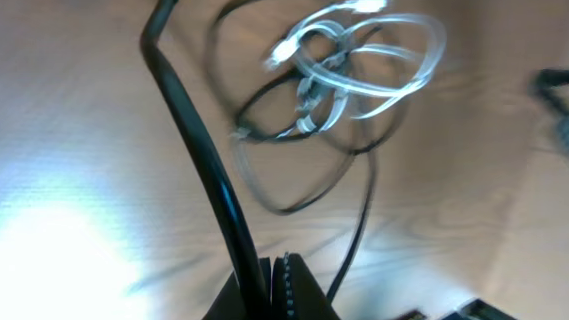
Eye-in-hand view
Point 513,124 appears at a camera distance of 26.1 inches.
Of point 282,295 and point 107,7, nearest the camera position is point 282,295.
Along the camera's viewing axis, point 44,198 is 7.9 inches out.
Point 492,301 appears at a camera distance of 32.9 inches.
The distance between the lens and point 103,240 is 9.1 inches.
